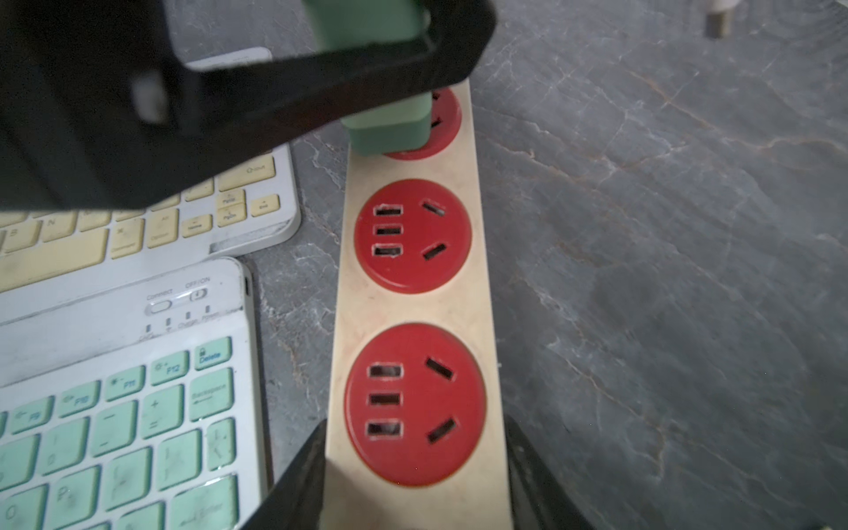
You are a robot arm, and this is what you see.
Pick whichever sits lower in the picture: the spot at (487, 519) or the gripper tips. the spot at (487, 519)
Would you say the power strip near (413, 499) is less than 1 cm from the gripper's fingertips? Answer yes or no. no
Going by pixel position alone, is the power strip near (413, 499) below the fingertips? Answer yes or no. yes
